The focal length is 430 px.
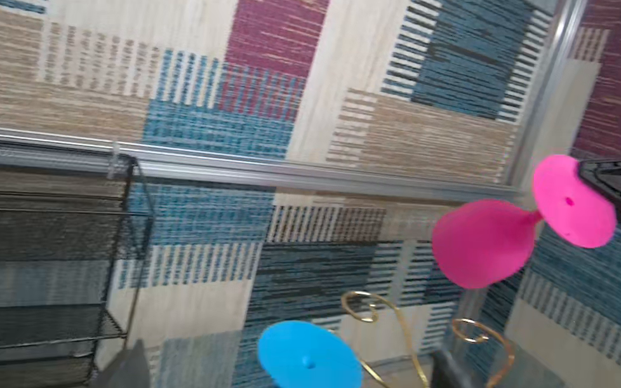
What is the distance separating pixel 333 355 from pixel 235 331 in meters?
0.425

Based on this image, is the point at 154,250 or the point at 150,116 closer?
the point at 150,116

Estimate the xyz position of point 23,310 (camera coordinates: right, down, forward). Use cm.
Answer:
(-32.1, 11.9, 48.3)

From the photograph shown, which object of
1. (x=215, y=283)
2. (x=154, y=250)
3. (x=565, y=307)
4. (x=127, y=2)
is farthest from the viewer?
(x=565, y=307)

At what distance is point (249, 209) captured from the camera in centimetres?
64.6

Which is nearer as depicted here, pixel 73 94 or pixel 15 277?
pixel 73 94

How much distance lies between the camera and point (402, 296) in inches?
36.70

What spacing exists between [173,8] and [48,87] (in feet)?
0.517

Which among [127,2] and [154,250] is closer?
[127,2]

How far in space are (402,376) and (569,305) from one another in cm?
35.5

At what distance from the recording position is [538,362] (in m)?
0.953

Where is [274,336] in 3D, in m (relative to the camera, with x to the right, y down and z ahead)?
(-0.028, 0.094, 0.327)

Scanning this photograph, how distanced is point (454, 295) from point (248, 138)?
0.683 metres

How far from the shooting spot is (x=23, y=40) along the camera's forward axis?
0.405 m

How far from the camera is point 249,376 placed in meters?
0.765

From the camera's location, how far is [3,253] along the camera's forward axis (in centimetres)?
45.7

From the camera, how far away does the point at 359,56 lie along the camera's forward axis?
631mm

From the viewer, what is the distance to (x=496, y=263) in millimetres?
450

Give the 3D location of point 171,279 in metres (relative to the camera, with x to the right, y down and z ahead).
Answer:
(-0.200, 0.110, 0.621)

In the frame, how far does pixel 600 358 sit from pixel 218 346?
0.699m

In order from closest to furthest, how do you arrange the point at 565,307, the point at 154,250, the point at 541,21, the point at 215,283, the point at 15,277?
the point at 15,277, the point at 154,250, the point at 215,283, the point at 541,21, the point at 565,307

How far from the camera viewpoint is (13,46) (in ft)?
1.323

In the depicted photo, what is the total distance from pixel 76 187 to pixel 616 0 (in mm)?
977
